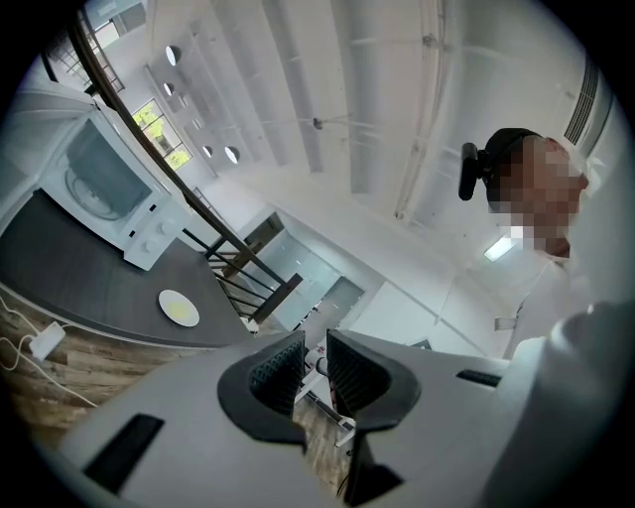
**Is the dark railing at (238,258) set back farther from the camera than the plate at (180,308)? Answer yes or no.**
yes

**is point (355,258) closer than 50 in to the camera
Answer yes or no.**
no

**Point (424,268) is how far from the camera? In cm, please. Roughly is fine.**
about 231 cm

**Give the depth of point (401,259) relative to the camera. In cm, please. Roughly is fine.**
about 248 cm

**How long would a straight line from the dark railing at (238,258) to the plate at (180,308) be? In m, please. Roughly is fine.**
about 3.13 m

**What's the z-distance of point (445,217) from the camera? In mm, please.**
about 2045 mm

